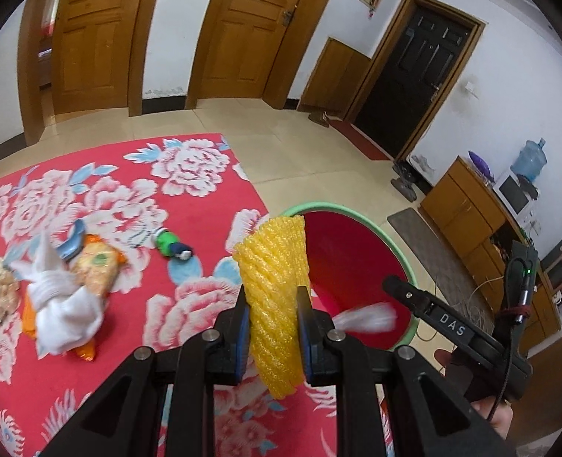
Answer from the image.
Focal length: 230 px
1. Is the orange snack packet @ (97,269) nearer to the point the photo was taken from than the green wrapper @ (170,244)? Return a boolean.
True
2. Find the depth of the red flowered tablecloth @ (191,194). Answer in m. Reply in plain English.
It's about 0.257 m away.
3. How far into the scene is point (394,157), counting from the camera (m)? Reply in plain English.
Its depth is about 2.293 m.
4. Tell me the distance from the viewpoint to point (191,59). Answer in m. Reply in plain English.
1.209 m from the camera.
